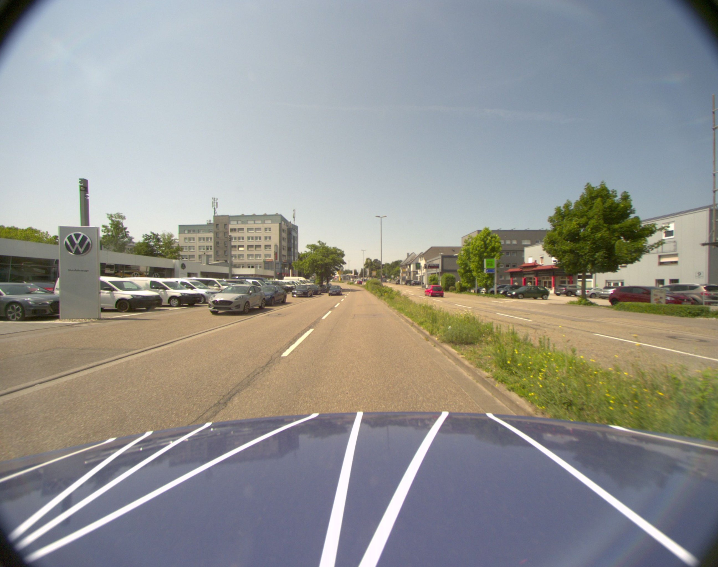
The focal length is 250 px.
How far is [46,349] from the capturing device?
6404 millimetres

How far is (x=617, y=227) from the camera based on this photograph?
14.2 metres

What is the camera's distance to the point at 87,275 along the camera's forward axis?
1002 centimetres

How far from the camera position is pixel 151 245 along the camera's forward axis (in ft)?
245

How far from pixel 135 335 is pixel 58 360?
2.57m

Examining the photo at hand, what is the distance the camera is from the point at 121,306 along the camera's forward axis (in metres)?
12.5

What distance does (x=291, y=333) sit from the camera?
28.6 ft

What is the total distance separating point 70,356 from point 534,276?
5395 cm

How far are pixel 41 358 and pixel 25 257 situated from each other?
21.3 m

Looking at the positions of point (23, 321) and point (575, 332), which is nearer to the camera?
point (575, 332)

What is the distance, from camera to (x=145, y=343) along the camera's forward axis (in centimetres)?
733

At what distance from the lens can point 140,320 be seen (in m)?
11.1

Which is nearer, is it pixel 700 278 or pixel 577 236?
pixel 577 236

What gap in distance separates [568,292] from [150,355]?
42.7m

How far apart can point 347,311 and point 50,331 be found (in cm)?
1158

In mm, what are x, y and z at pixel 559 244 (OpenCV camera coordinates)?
(12026, -2518, 15193)

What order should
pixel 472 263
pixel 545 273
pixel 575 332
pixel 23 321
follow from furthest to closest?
pixel 545 273 > pixel 472 263 > pixel 23 321 > pixel 575 332

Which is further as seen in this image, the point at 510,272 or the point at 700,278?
the point at 510,272

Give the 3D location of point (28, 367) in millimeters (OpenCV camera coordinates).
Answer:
(-6811, 1668, 5166)

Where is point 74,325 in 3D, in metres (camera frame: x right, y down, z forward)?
(-10.81, 1.50, 9.54)

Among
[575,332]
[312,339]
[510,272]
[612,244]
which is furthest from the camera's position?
[510,272]

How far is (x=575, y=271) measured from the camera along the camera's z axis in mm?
15842

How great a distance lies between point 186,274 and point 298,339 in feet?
111
